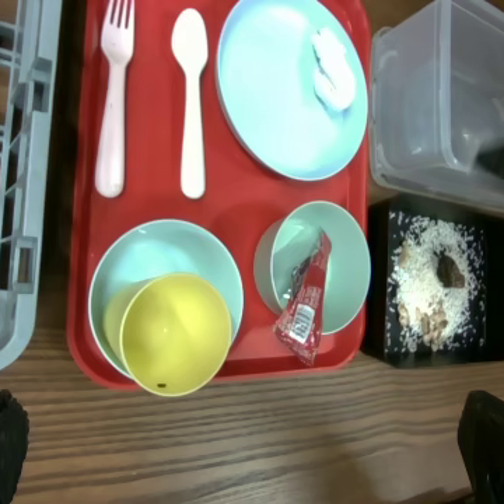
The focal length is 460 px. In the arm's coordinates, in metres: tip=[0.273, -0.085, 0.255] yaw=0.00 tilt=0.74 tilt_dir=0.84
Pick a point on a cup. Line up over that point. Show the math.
Cup: at (168, 324)
Spot straight below the gripper: (43, 320)
Gap right in the picture ≈ 0.067 m
Gap up in the picture ≈ 0.002 m
Picture right, in the arm's axes = (cos(yaw), sin(yaw)) = (cos(0.00), sin(0.00)) = (1.000, 0.000)
Picture up, in the arm's axes = (-sin(yaw), cos(yaw)) = (0.000, 1.000)
Move = gap right × picture right + gap up × picture up = 0.067 × (1.000, 0.000) + 0.002 × (0.000, 1.000) = (0.067, 0.002) m
Goal = tip + move = (0.273, -0.085) + (0.067, 0.002) = (0.340, -0.083) m
Length of the move = √(0.067² + 0.002²) = 0.067 m
Lined up before the move (within 0.02 m)? 0.067 ≥ 0.02, so no
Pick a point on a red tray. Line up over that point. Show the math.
Red tray: at (249, 198)
Spot straight below the gripper: (43, 320)
Gap right in the picture ≈ 0.173 m
Gap up in the picture ≈ 0.108 m
Picture right, in the arm's axes = (cos(yaw), sin(yaw)) = (cos(0.00), sin(0.00)) = (1.000, 0.000)
Picture up, in the arm's axes = (-sin(yaw), cos(yaw)) = (0.000, 1.000)
Move = gap right × picture right + gap up × picture up = 0.173 × (1.000, 0.000) + 0.108 × (0.000, 1.000) = (0.173, 0.108) m
Goal = tip + move = (0.273, -0.085) + (0.173, 0.108) = (0.446, 0.023) m
Length of the move = √(0.173² + 0.108²) = 0.204 m
Lined up before the move (within 0.02 m)? 0.204 ≥ 0.02, so no
